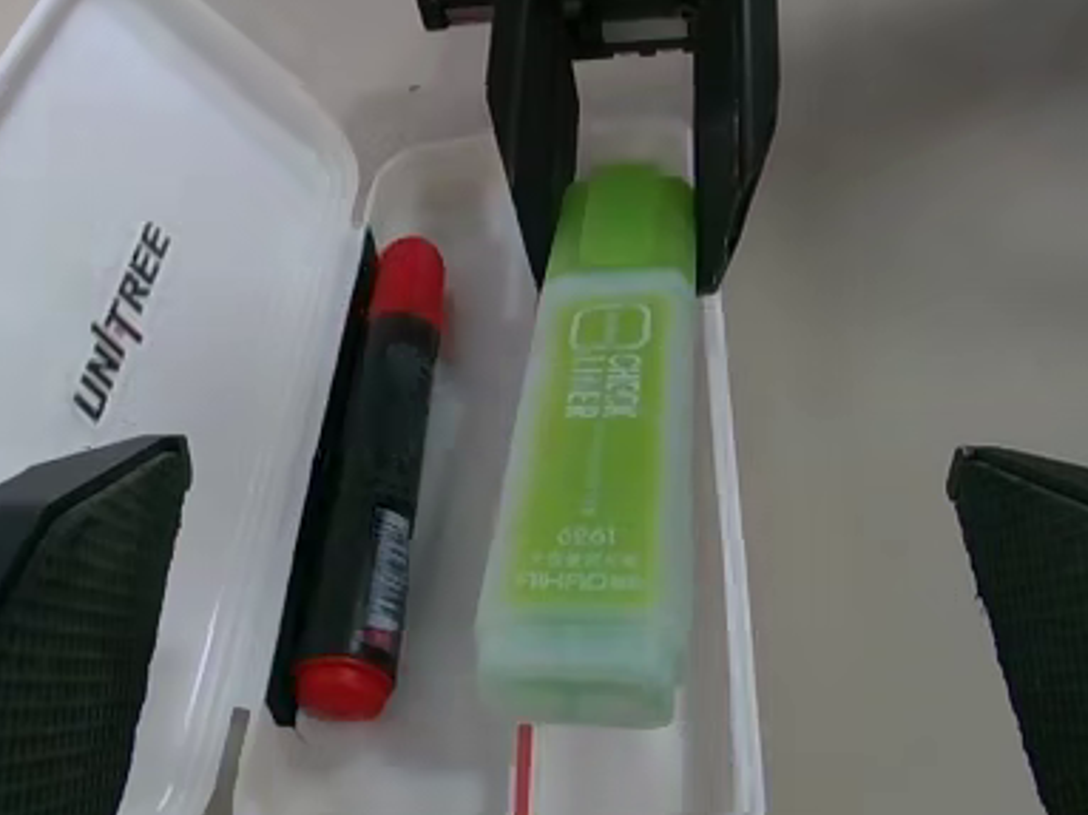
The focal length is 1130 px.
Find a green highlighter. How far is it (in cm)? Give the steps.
Pixel: (592, 455)
Opposite edges: (515, 441), (691, 450)
Apparent size = √((691 − 515)² + (450 − 441)²) = 176 px
Real size ≈ 2.7 cm
Distance = focal length × real size / apparent size = 1130 × 2.7 / 176 = 17.3 cm
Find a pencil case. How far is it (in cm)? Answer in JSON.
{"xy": [160, 291], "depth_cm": 22.5}
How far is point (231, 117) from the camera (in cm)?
25.7
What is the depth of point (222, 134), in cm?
25.4
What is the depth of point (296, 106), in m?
0.266
